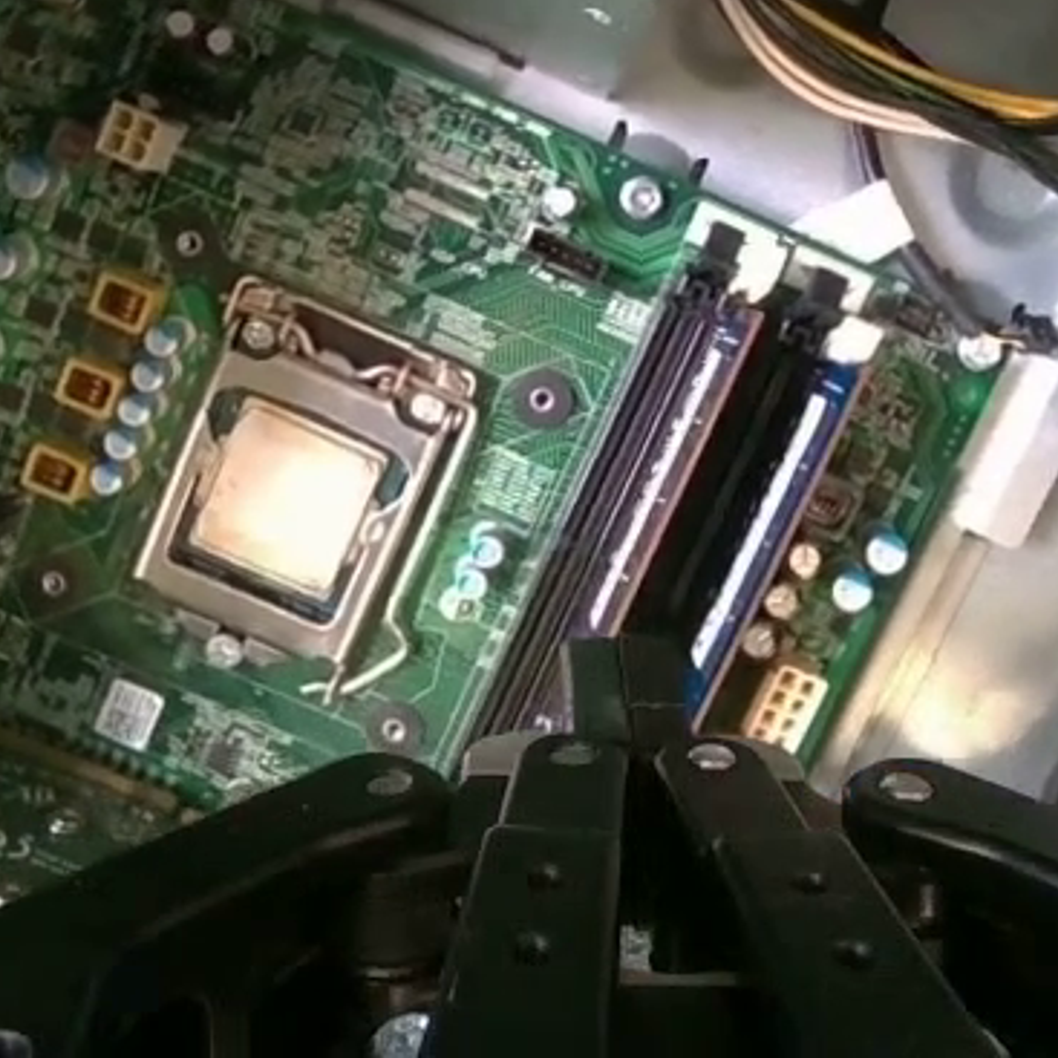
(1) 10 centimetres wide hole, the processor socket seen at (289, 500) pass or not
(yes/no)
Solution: Yes
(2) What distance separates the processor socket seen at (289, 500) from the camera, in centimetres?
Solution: 22.3 centimetres
